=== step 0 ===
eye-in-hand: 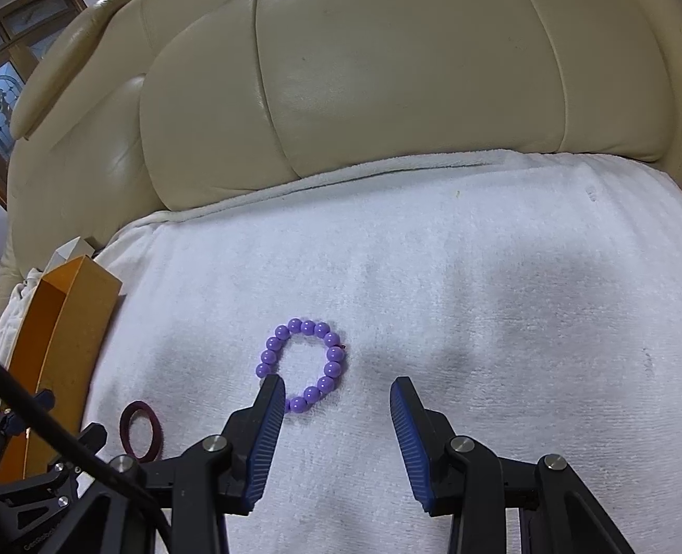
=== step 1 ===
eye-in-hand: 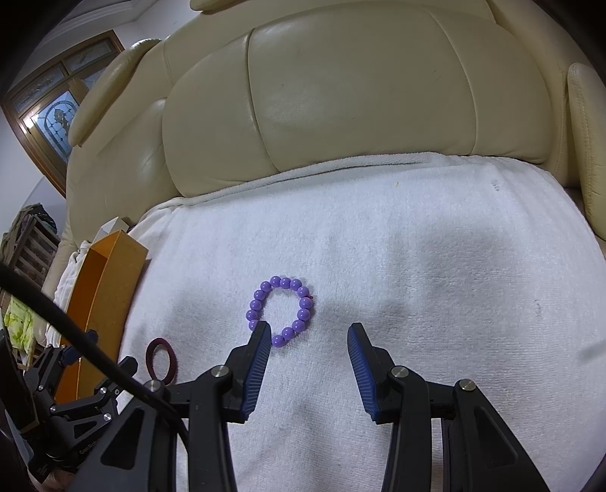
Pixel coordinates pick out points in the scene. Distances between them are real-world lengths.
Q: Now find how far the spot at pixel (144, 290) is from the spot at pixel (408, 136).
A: 0.400 m.
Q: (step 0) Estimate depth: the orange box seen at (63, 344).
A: 0.225 m.
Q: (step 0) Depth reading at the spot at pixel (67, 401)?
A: 0.215 m.
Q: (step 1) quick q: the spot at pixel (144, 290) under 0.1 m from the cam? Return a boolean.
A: False
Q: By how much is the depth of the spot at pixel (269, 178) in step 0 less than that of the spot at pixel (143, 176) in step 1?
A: 0.069 m.
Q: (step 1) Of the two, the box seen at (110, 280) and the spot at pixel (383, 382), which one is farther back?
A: The box seen at (110, 280).
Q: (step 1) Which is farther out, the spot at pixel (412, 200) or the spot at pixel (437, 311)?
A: The spot at pixel (412, 200).
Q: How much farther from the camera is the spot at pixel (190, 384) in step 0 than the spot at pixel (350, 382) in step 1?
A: 0.061 m.
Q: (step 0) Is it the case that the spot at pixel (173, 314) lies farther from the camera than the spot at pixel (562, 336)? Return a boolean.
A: True
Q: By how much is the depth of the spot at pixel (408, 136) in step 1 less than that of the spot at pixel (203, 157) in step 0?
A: 0.099 m.
